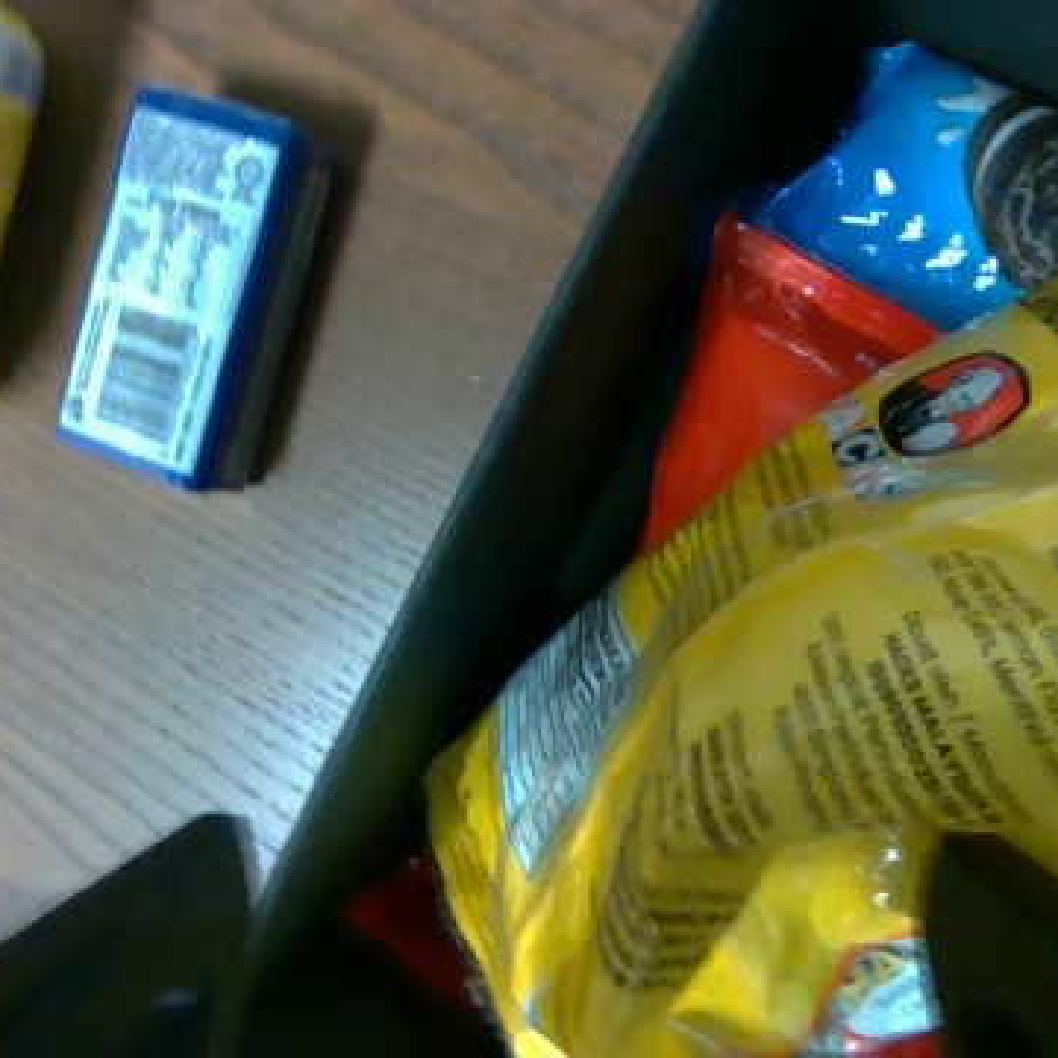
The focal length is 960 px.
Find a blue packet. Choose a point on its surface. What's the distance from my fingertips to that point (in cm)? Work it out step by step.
Where the fingertips would meet: pixel (570, 868), depth ≈ 9.5 cm
Blue packet: pixel (974, 189), depth ≈ 13.2 cm
Forward = object depth - fingertip depth = 13.2 - 9.5 = 3.7 cm
Right of the fingertips ≈ 5.6 cm
Down from the fingertips ≈ -8.1 cm
Distance = √(forward² + right² + down²) = √(3.7² + 5.6² + (-8.1)²) = 10.5 cm
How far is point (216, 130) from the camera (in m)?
0.187
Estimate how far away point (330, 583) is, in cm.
21.1
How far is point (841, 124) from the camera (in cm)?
14.1
